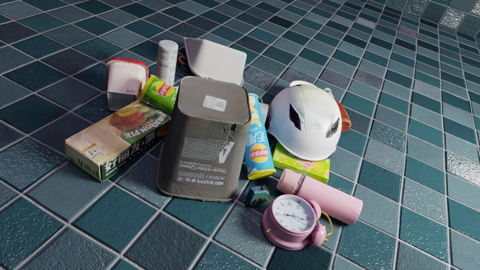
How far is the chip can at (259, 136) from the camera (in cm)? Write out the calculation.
Opposite edges: (248, 93), (266, 177)
Actual size across the line of sight ≈ 21.9 cm
Size in pixels = sqrt((266 - 248)^2 + (177 - 93)^2) = 86 px
Focal length ≈ 340 px
Depth = focal length * actual size / size in pixels = 340 * 21.9 / 86 = 86.6 cm
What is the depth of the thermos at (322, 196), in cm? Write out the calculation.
Opposite edges: (279, 178), (360, 214)
Actual size across the line of sight ≈ 21.5 cm
Size in pixels = sqrt((360 - 279)^2 + (214 - 178)^2) = 89 px
Depth = focal length * actual size / size in pixels = 340 * 21.5 / 89 = 82.1 cm
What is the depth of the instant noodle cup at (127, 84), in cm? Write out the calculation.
Opposite edges: (117, 57), (117, 110)
Actual size across the line of sight ≈ 14.8 cm
Size in pixels = 110 - 57 = 53 px
Depth = focal length * actual size / size in pixels = 340 * 14.8 / 53 = 94.9 cm
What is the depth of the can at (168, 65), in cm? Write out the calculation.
Opposite edges: (169, 39), (164, 81)
Actual size across the line of sight ≈ 12.9 cm
Size in pixels = sqrt((169 - 164)^2 + (81 - 39)^2) = 42 px
Depth = focal length * actual size / size in pixels = 340 * 12.9 / 42 = 104.4 cm
